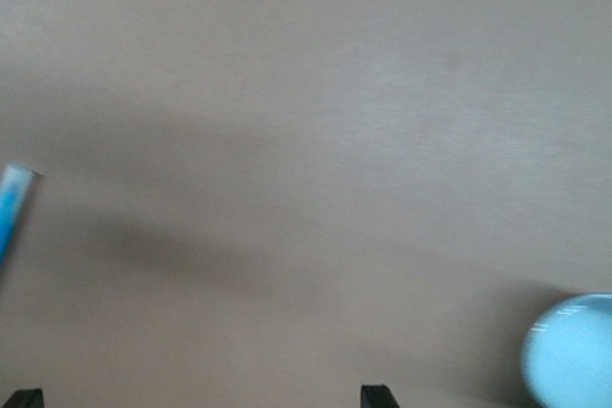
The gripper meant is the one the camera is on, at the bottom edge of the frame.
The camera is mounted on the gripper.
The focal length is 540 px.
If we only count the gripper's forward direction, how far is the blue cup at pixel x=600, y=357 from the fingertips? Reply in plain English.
About 0.140 m.
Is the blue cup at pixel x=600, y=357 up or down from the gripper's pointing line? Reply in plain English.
You'd move down.
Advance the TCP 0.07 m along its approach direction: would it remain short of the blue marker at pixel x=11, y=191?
yes
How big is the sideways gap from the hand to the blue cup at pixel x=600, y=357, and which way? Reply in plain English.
Estimate: 0.224 m right.
